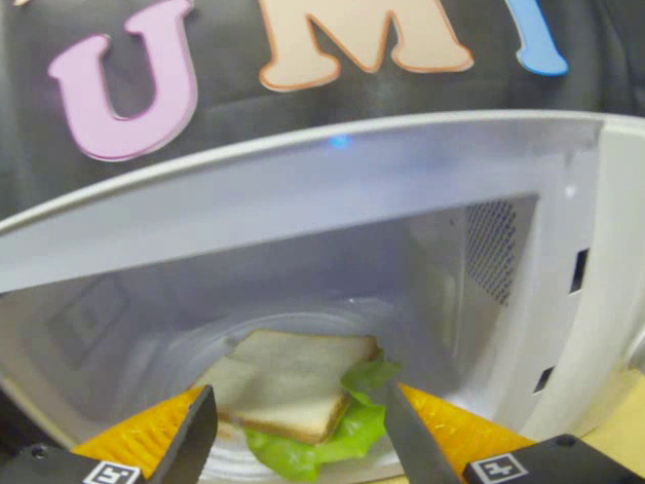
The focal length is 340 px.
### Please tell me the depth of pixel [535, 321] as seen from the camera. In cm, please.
12.7 cm.

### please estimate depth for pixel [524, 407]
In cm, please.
15.1 cm.

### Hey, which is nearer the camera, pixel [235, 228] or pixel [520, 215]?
Pixel [235, 228].

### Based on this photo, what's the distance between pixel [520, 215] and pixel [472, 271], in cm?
6.6 cm.

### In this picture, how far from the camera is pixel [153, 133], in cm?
44.7 cm.

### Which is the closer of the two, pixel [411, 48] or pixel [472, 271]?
Pixel [472, 271].

